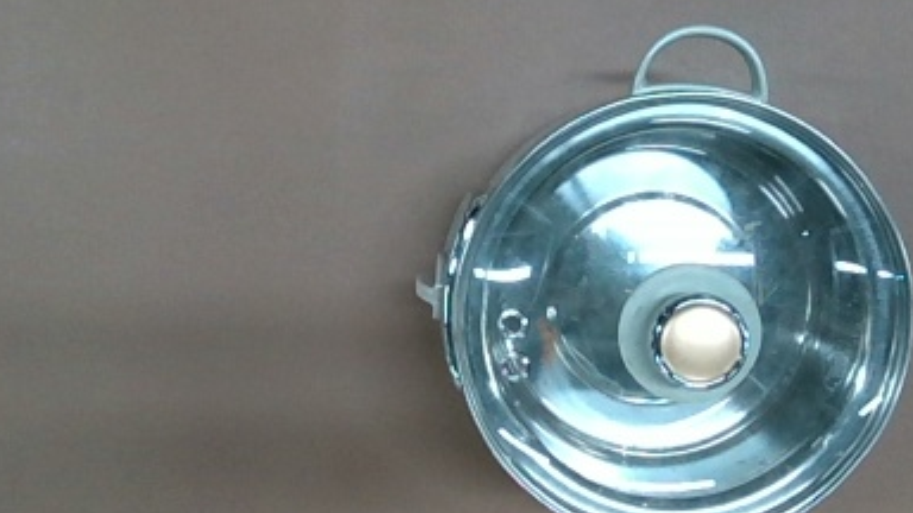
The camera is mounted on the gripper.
(1) how far away is the steel pot at (674, 295) from the camera in this shot
Solution: 0.44m.
(2) Find the true width of the steel pot at (674, 295).
Solution: 0.24m.
